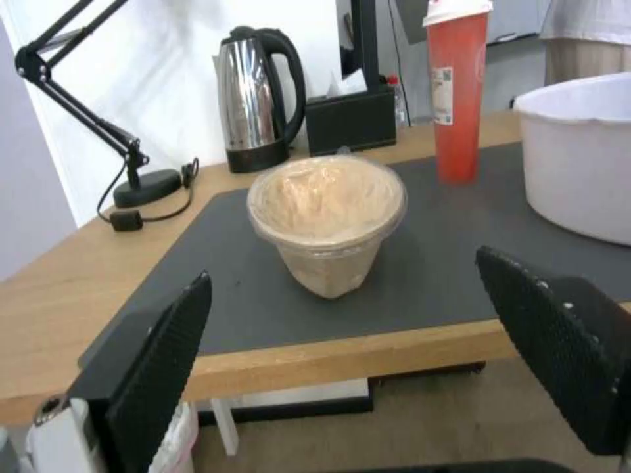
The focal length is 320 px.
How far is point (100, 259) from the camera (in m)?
0.480
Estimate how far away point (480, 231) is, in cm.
36.7
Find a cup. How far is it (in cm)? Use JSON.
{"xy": [454, 23], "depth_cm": 42.3}
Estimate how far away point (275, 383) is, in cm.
28.9
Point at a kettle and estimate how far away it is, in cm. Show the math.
Pixel: (259, 133)
Edges: (219, 100), (305, 96)
Span in the image = √((305 − 219)² + (100 − 96)²) = 86 px
Real span ≈ 20.8 cm
Distance = focal length × real span / span in the image = 320 × 20.8 / 86 = 77.4 cm
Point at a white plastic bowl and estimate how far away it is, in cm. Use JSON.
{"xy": [564, 179], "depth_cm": 32.4}
